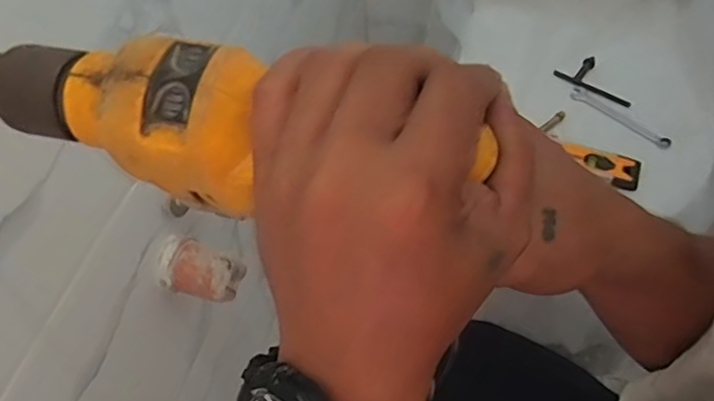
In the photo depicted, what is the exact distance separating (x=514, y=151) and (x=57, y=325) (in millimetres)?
414

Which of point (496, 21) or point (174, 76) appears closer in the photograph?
point (174, 76)

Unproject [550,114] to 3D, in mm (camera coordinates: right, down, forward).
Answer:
(270, -119, 817)

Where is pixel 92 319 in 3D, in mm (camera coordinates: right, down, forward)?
(-233, 105, 519)

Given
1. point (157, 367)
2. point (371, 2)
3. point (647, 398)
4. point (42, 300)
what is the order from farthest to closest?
point (371, 2) > point (157, 367) > point (42, 300) > point (647, 398)

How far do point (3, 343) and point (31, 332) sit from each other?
0.02m

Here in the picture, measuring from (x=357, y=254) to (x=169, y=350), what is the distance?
637mm

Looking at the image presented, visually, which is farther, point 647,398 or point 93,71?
point 647,398

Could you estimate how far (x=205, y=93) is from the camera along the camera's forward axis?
0.22m

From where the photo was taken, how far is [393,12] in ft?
4.05

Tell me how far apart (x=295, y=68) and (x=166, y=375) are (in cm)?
64.2

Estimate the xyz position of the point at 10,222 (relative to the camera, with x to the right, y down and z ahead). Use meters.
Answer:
(-0.246, 0.016, 0.416)

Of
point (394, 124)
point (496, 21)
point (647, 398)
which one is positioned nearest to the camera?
point (394, 124)

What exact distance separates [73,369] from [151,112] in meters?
0.37

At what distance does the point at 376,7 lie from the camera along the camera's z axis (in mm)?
1229

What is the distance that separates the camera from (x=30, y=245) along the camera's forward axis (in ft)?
1.43

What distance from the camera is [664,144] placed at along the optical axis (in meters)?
0.74

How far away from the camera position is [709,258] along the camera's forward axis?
0.36m

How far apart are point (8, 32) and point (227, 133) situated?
0.26 m

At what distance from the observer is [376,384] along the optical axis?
20.2 centimetres

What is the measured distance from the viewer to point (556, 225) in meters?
0.25

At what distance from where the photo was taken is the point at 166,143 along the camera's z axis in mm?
224

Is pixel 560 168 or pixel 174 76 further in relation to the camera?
pixel 560 168
